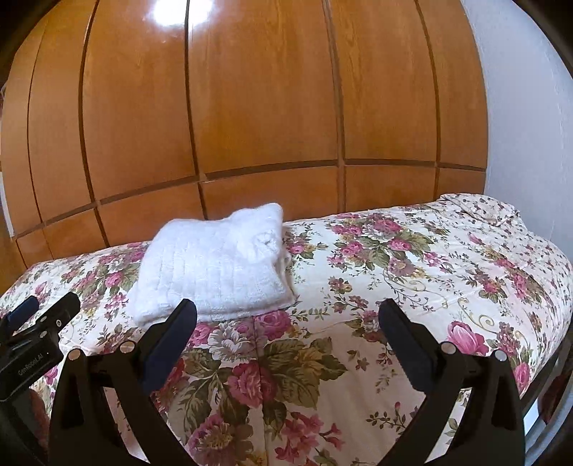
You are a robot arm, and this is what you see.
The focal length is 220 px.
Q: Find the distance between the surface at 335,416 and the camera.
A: About 14.4 centimetres.
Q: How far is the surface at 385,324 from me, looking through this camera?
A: About 10.0 centimetres.
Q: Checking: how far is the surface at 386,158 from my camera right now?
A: About 58.1 centimetres.
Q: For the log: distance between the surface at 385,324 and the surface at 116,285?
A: About 46.4 centimetres.
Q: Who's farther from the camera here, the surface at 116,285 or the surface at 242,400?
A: The surface at 116,285.
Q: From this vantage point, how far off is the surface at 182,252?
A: About 30.0 centimetres.
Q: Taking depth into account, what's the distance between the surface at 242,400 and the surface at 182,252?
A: About 22.1 centimetres.
